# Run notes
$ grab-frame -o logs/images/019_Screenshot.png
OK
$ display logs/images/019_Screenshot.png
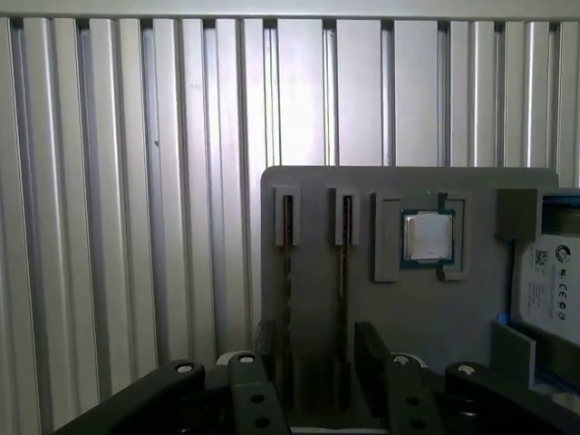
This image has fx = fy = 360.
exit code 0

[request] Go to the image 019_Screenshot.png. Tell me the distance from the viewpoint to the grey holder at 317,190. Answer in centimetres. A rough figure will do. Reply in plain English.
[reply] It's about 23 centimeters away.
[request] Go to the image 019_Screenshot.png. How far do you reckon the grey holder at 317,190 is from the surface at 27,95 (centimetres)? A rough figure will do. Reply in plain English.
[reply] About 20 centimeters apart.
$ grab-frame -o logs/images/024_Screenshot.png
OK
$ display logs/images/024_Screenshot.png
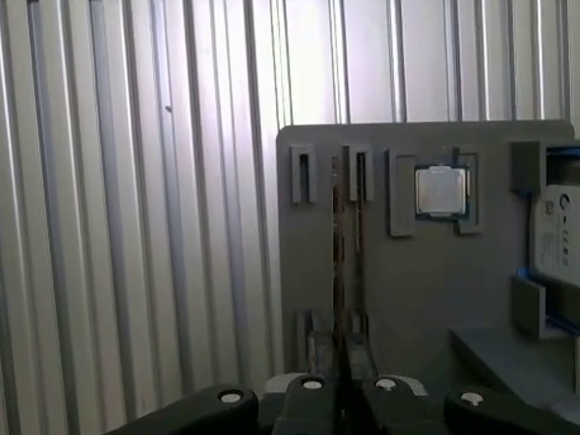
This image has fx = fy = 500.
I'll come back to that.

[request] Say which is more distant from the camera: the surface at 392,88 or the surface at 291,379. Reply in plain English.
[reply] Probably the surface at 392,88.
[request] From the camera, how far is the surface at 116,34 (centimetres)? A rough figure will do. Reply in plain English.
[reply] Somewhere near 32 centimeters.
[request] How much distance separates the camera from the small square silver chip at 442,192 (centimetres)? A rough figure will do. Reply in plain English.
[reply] 32 centimeters from the camera.
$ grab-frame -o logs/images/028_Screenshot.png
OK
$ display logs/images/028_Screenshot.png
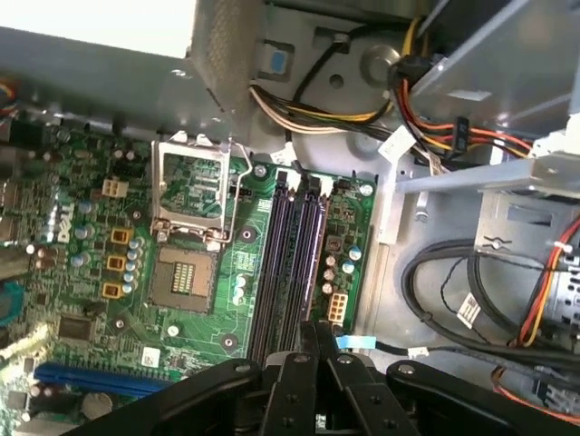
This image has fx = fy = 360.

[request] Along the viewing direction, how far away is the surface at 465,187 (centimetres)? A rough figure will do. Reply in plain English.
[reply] 16 centimeters or so.
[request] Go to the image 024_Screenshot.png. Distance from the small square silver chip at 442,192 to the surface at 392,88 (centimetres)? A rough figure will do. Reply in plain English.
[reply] My estimate is 8 centimeters.
